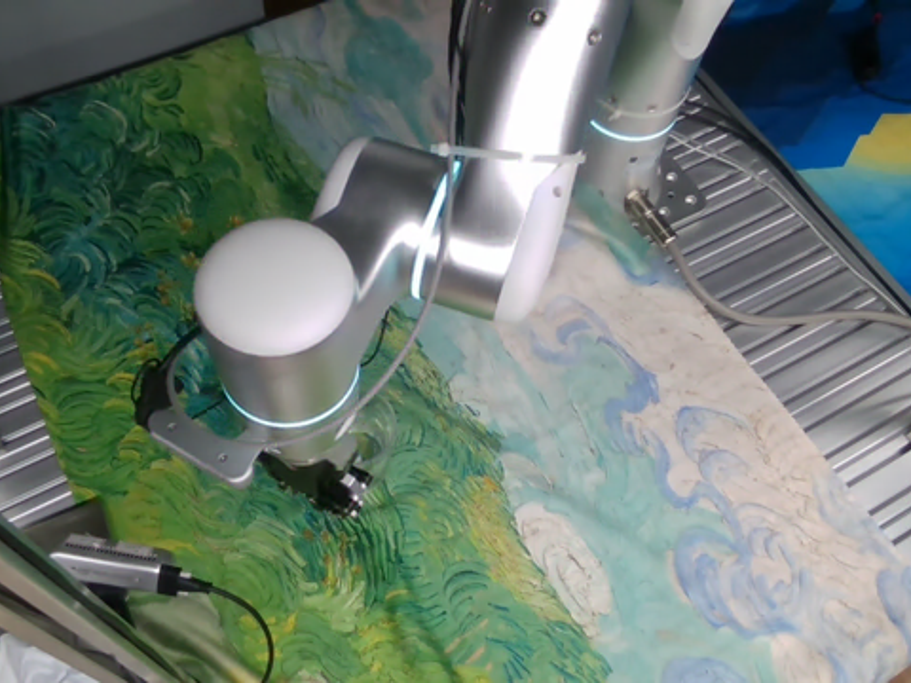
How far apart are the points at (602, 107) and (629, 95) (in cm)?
4.4
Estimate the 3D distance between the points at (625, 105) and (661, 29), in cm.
11.8
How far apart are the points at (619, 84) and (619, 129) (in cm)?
7.0
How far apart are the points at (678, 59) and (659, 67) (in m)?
0.021
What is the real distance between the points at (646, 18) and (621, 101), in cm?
11.8
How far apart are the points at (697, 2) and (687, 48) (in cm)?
7.9
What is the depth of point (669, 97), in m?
1.025
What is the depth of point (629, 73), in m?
0.998
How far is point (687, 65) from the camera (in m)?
0.988
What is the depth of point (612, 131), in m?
1.079
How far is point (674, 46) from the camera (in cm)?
94.7
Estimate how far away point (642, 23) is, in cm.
94.4
